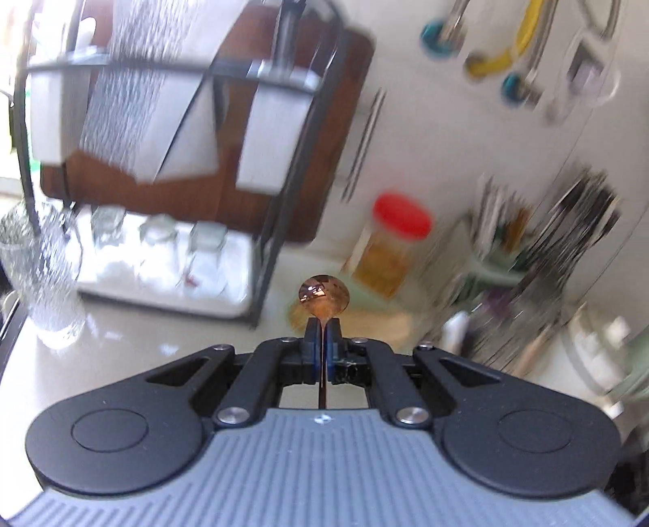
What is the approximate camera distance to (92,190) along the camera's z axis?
0.312m

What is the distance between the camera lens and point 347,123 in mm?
357

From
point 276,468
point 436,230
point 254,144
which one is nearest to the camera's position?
point 276,468

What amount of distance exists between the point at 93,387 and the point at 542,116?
791 millimetres

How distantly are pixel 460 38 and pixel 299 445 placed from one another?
44.2 cm

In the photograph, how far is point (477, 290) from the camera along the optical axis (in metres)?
0.476

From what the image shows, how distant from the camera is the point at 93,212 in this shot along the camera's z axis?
1.084ft

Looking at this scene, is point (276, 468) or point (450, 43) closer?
point (276, 468)

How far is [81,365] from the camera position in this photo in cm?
25.2

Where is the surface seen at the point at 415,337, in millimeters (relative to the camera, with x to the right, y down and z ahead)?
(152, 137, 477)

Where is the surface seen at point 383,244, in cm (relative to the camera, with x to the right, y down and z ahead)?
(8.8, -1.4, 44.3)

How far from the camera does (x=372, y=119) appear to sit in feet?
1.208

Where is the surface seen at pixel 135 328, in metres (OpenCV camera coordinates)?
(-0.237, 0.094, 0.323)

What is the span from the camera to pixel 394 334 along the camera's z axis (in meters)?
0.349

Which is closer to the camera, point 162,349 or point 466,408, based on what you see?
point 466,408

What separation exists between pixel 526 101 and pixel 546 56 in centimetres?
11.8

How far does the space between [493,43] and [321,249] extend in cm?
46.9

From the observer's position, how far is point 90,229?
328 millimetres

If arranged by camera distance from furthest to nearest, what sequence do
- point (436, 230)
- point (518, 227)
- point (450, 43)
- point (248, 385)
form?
1. point (436, 230)
2. point (518, 227)
3. point (450, 43)
4. point (248, 385)

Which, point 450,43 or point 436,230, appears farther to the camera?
point 436,230

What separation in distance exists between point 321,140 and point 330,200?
13.8cm

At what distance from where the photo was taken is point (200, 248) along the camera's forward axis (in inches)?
14.05

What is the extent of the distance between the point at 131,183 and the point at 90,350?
0.216 meters
